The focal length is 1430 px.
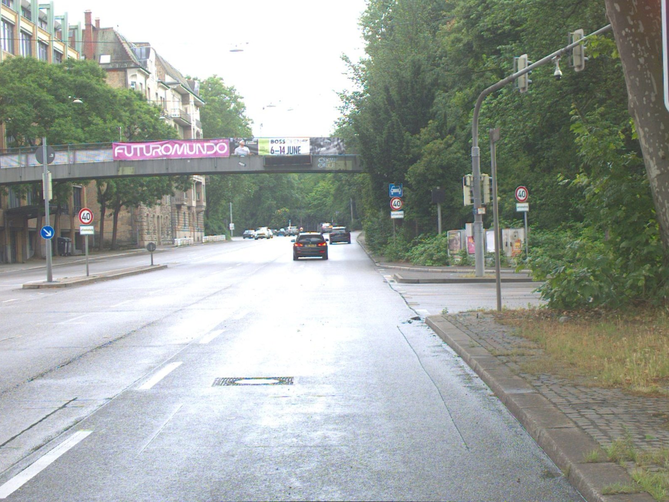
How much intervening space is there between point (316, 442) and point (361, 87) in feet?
207

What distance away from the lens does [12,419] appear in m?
11.9

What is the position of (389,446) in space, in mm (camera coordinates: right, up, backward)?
(403, -1410, -10413)

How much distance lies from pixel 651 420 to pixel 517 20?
4790 cm

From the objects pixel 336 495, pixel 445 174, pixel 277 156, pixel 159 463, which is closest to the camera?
pixel 336 495

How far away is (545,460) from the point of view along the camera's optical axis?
9.60 m

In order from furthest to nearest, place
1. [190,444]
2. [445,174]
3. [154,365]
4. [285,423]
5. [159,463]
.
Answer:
[445,174], [154,365], [285,423], [190,444], [159,463]

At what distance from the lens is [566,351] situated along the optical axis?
617 inches

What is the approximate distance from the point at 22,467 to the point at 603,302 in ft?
47.8

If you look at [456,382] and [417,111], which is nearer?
[456,382]

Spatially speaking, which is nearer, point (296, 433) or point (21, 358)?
point (296, 433)

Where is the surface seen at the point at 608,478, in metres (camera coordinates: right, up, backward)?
(1.57, -1.30, -8.25)

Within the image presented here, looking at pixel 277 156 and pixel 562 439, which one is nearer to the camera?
pixel 562 439

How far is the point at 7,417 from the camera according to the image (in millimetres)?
12315

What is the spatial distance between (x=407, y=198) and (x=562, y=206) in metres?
7.93

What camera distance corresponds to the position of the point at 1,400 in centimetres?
1329

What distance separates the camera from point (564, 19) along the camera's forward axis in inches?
2121

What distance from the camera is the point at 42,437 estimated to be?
35.5ft

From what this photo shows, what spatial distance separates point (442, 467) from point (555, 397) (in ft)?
9.51

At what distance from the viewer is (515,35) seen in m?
66.9

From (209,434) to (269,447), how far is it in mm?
913

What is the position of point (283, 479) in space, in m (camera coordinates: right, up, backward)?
(-0.32, -1.42, -8.95)

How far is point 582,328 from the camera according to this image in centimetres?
1907
